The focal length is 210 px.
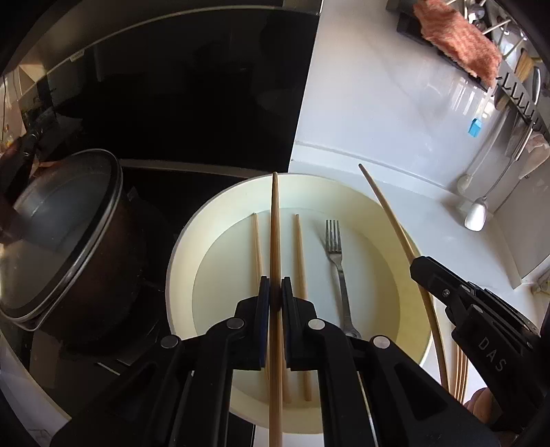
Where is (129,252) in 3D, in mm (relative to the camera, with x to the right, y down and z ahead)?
(-125, 20, 148)

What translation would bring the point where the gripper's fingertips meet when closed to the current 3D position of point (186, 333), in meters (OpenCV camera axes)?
(-0.080, 0.058, 0.030)

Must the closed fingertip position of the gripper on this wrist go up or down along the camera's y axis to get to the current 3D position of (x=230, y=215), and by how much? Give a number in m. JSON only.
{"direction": "up", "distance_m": 0.053}

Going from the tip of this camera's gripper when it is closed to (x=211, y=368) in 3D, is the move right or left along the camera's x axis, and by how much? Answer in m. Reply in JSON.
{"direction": "left", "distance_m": 0.020}

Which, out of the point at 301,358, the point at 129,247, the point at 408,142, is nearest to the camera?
the point at 301,358

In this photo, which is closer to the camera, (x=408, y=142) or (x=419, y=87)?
(x=419, y=87)

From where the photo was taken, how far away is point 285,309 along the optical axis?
9.0 centimetres

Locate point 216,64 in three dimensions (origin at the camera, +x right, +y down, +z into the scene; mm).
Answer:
(-84, -232, 221)

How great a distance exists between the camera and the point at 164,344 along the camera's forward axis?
6.3 centimetres

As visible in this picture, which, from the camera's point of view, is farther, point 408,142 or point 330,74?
point 408,142

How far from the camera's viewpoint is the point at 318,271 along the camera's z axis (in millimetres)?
250

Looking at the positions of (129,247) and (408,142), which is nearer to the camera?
(129,247)

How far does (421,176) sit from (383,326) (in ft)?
1.270

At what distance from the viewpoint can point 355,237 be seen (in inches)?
11.38

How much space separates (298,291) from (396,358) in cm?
17.8

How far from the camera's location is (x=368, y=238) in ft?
0.952

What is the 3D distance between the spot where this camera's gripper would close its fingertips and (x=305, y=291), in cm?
11.1

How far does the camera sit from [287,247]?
264 millimetres

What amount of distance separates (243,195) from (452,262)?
1.378 feet

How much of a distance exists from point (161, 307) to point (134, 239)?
7.1 centimetres

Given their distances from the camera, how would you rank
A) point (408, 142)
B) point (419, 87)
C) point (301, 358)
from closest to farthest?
point (301, 358), point (419, 87), point (408, 142)

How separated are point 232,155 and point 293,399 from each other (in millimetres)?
363

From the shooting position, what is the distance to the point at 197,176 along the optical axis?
0.356 m

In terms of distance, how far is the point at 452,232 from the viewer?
373mm

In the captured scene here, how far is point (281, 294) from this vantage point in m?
0.114

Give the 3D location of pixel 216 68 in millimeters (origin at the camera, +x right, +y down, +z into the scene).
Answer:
(-83, -228, 226)

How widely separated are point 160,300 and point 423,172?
558 millimetres
